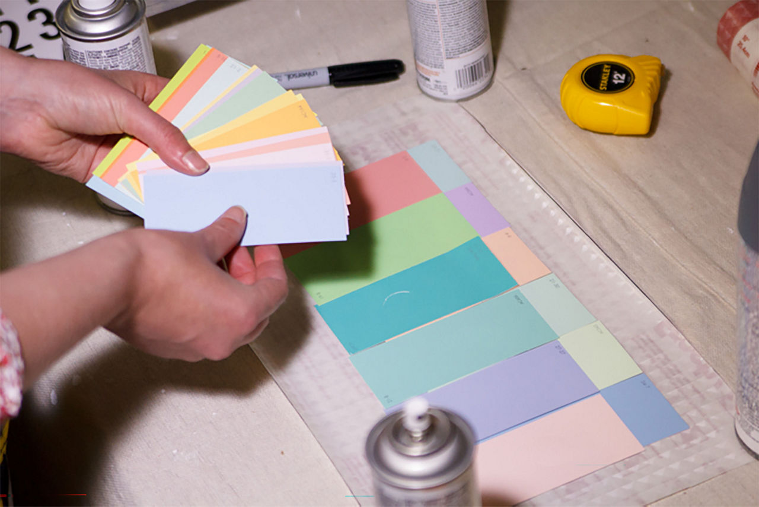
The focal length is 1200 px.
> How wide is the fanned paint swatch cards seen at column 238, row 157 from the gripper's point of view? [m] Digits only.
0.147
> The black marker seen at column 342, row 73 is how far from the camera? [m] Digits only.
0.985
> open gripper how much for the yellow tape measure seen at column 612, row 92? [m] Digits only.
0.060
